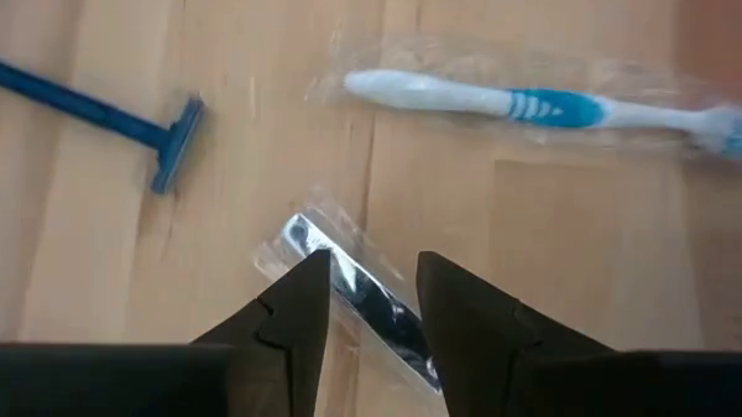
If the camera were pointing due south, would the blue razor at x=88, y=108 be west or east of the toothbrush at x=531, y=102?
east
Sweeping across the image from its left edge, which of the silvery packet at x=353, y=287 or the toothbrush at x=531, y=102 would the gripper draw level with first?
the silvery packet
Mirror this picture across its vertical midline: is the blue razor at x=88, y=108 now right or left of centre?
right
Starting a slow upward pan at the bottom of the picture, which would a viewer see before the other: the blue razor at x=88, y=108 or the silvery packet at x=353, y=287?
the silvery packet
